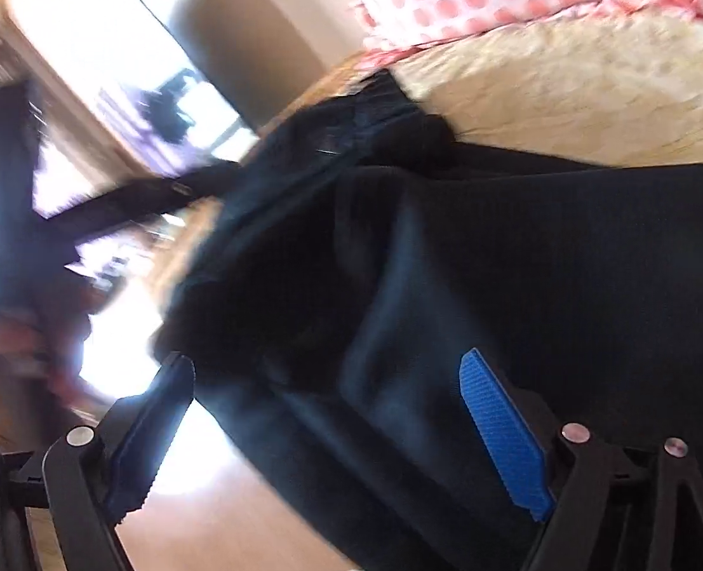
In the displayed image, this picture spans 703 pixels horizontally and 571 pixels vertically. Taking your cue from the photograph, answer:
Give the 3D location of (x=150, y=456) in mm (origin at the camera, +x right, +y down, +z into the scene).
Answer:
(-46, 41, 76)

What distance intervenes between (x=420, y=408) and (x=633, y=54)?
299 millimetres

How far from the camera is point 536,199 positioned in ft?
0.502

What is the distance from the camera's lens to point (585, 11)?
27.1cm

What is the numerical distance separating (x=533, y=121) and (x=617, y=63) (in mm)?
98

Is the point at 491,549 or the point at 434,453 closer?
the point at 491,549

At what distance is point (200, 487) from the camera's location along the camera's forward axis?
134.2cm

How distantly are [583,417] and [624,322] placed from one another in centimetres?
3.8

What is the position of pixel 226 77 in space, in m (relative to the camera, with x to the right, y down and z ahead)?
(-0.362, -0.604, 0.986)

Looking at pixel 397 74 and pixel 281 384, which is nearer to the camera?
pixel 281 384

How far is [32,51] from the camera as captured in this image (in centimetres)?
193.2

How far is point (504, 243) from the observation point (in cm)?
15.2

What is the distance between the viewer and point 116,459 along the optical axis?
0.064 meters

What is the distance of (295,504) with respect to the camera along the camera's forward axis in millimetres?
151

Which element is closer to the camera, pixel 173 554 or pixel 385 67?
pixel 385 67

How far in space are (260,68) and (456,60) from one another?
0.742 metres

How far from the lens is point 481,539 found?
105 mm

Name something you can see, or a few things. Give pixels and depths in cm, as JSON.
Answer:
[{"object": "pants", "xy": [549, 281], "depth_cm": 14.0}]
